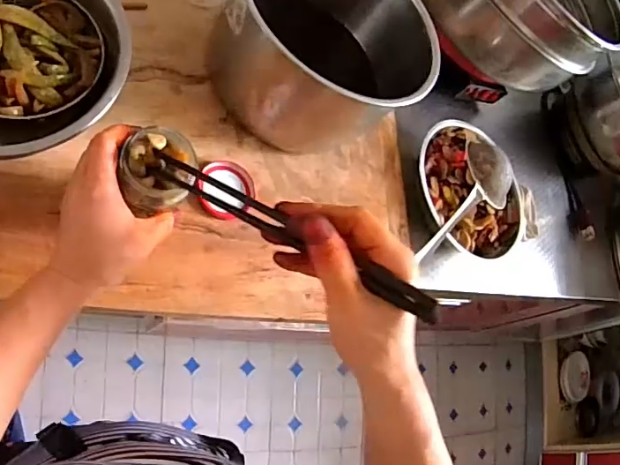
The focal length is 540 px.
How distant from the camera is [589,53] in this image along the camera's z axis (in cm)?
75.7

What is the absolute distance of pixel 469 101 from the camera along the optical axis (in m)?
0.910

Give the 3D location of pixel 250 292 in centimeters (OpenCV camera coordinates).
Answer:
(-6.1, 6.2, 56.4)

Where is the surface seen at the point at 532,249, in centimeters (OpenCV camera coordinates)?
(38.3, 2.6, 86.2)

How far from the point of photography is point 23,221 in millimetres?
457

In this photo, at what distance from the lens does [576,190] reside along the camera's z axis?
3.289 ft

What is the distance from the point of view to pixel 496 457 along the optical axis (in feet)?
5.626

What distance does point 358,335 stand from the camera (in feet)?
1.104

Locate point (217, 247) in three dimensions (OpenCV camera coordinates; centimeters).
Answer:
(-9.6, 1.5, 55.6)

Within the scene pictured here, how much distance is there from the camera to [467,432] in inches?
68.09

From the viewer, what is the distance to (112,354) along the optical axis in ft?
4.183

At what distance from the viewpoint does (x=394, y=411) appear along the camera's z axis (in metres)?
0.347
